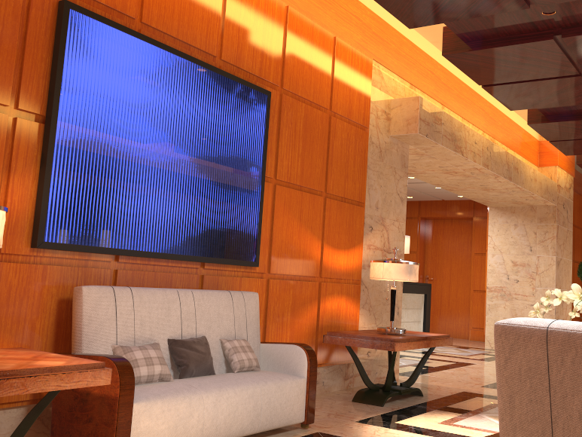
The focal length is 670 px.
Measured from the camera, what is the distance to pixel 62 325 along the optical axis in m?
3.99

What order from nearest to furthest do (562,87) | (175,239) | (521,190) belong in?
(175,239) → (562,87) → (521,190)

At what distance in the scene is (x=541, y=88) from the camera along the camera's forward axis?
7122 millimetres

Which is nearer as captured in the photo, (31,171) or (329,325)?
(31,171)

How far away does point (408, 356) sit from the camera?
1021cm

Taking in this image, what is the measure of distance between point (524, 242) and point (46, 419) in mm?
10397

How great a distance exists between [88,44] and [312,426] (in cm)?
302

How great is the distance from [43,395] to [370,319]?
3944mm

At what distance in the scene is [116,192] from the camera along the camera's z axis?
424 centimetres

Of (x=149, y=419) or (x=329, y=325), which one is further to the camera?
(x=329, y=325)

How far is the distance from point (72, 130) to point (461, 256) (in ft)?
40.1

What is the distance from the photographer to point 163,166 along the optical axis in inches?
180

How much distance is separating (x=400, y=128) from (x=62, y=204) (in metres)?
4.43

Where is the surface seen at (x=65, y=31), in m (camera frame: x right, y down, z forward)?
(-1.31, -1.09, 3.93)

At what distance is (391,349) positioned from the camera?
18.3 ft

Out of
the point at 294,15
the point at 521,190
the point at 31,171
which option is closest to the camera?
the point at 31,171

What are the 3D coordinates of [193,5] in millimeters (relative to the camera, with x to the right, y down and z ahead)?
(-713, -1553, 4865)

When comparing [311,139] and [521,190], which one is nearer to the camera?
[311,139]

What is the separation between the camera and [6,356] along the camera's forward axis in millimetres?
3184

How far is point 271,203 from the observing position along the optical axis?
5629 mm

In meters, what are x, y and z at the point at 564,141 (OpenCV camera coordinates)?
(3.95, -1.12, 9.46)

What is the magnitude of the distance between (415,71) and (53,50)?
5083 mm

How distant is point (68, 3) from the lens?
394cm
